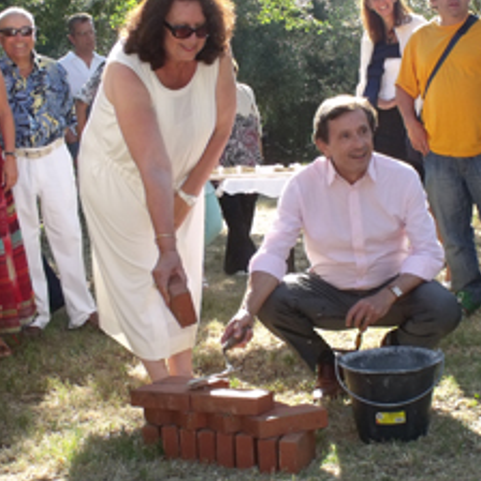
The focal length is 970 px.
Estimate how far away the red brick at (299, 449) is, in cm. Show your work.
Edges: (296, 432), (296, 473)
Real size ≈ 14.6 cm
Apparent size = 473 - 432 = 41 px
Distance from the camera = focal length × real size / apparent size = 970 × 14.6 / 41 = 345.4 cm
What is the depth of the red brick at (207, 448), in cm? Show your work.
Edges: (206, 429), (205, 463)
Real size ≈ 12.8 cm
Apparent size = √((206 - 205)² + (463 - 429)²) = 34 px
Distance from the camera = focal length × real size / apparent size = 970 × 12.8 / 34 = 365.2 cm
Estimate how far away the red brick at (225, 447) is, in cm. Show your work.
Edges: (225, 432), (225, 466)
Real size ≈ 12.7 cm
Apparent size = 466 - 432 = 34 px
Distance from the camera = focal length × real size / apparent size = 970 × 12.7 / 34 = 362.3 cm
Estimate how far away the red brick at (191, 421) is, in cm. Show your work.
Edges: (178, 418), (208, 421)
Real size ≈ 11.2 cm
Apparent size = √((208 - 178)² + (421 - 418)²) = 30 px
Distance from the camera = focal length × real size / apparent size = 970 × 11.2 / 30 = 362.1 cm
